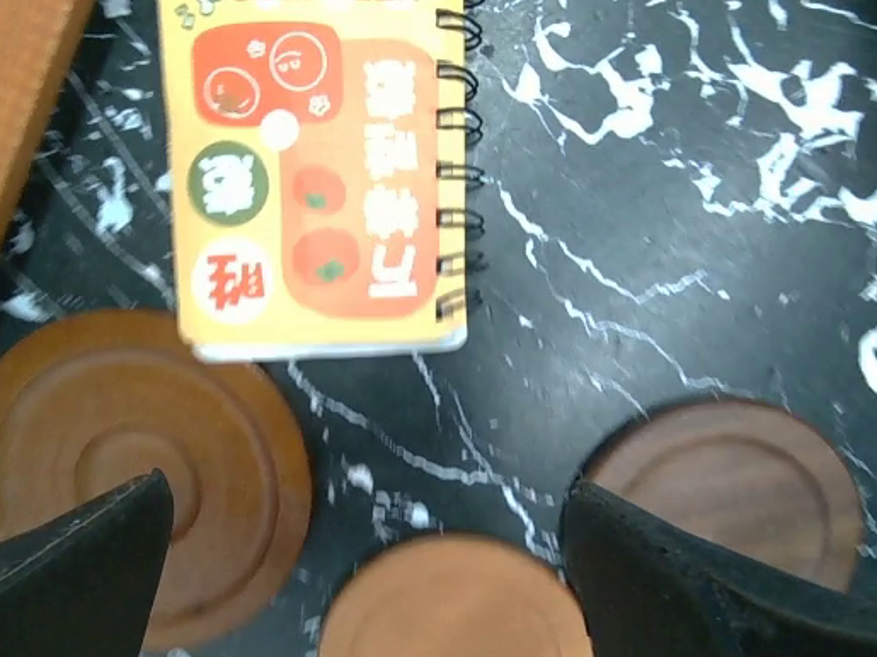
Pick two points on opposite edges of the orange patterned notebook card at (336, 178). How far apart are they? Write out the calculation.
Real size ≈ 7.9 cm
Opposite edges: (172, 178), (464, 178)
Apparent size = 464 - 172 = 292 px
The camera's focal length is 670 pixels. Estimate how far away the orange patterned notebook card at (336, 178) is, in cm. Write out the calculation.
Depth = focal length × real size / apparent size = 670 × 7.9 / 292 = 18.1 cm
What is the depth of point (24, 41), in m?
0.165
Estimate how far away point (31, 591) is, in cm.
9.0
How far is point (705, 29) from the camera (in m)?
0.182
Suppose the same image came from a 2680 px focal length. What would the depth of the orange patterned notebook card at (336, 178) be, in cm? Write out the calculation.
Depth = focal length × real size / apparent size = 2680 × 7.9 / 292 = 72.5 cm
